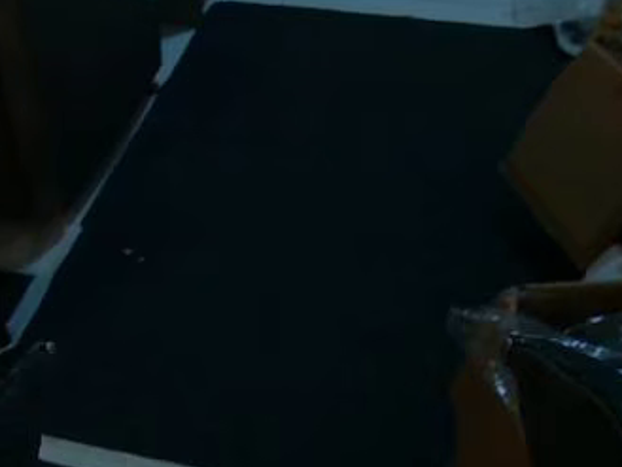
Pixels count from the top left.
**Question:** which one is more distant the surface at (600, 252) or the surface at (594, 458)
(1) the surface at (594, 458)
(2) the surface at (600, 252)
**Answer:** 2

**Question:** From this vantage point, how far off is the surface at (609, 275)?
(1) 0.109 metres
(2) 1.071 metres
(3) 0.234 metres
(4) 0.500 metres
**Answer:** 2

**Question:** Tell me the distance from the camera to the surface at (604, 135).
(1) 2.345 metres
(2) 1.118 metres
**Answer:** 2

**Question:** Checking: how far is the surface at (188, 450) from my camera right now?
(1) 0.971 metres
(2) 0.671 metres
(3) 0.321 metres
(4) 0.464 metres
**Answer:** 1

**Question:** Find out if the surface at (0, 8) is farther than 0.5 metres from the camera
(1) No
(2) Yes
**Answer:** 2

**Question:** Report the depth value at the surface at (14, 76).
(1) 0.537 metres
(2) 1.097 metres
**Answer:** 2

